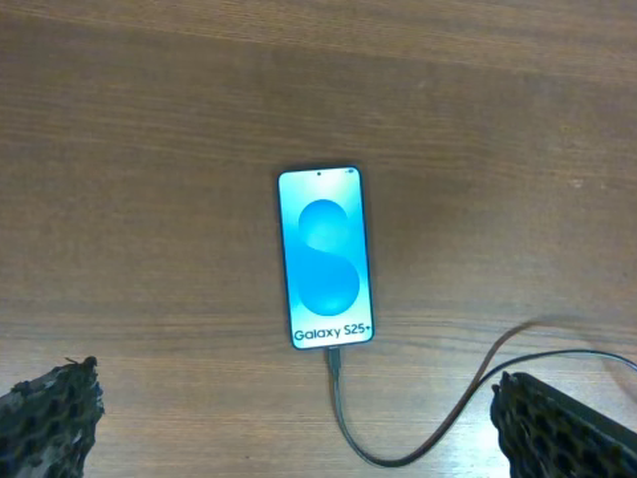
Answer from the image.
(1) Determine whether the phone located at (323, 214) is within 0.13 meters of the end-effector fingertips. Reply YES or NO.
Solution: NO
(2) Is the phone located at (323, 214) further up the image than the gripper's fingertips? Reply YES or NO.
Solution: YES
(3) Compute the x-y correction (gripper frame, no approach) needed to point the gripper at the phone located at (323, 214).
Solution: right by 0.016 meters, then down by 0.076 meters
